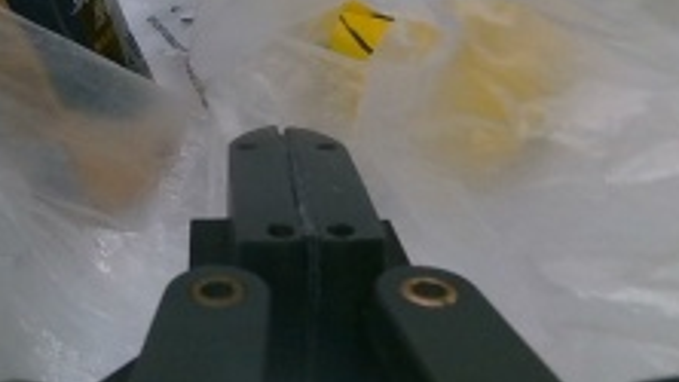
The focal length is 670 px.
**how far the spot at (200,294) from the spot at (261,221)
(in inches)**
Estimated: 0.6in.

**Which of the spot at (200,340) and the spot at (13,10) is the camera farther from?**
The more distant is the spot at (13,10).

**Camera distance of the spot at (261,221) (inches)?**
The spot at (261,221) sits about 3.2in away.

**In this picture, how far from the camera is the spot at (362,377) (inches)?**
Estimated at 3.2in.

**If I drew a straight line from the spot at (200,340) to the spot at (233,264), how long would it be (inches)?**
Around 0.8in, point to point.

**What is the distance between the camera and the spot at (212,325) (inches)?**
Maybe 2.5in.

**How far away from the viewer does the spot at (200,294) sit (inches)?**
About 2.7in from the camera.

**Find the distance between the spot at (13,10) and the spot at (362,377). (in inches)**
About 5.0in, straight-line.

